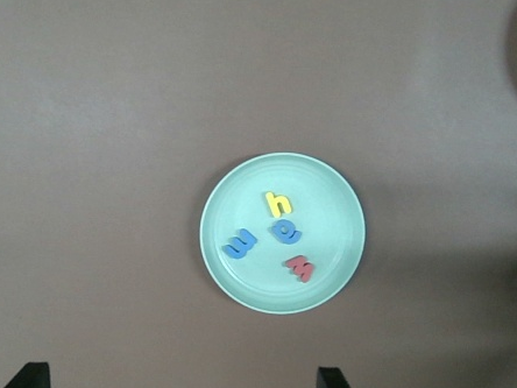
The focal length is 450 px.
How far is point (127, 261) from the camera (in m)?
0.586
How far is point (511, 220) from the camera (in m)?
0.563
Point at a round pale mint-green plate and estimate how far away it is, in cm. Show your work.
Position in the image: (327, 216)
Endpoints: (200, 233), (365, 233)
Size in pixels = 365 − 200 = 165 px
Real size ≈ 19.9 cm
Distance from the camera = focal length × real size ÷ size in pixels = 450 × 19.9 ÷ 165 = 54.3 cm
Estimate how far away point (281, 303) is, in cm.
57.1
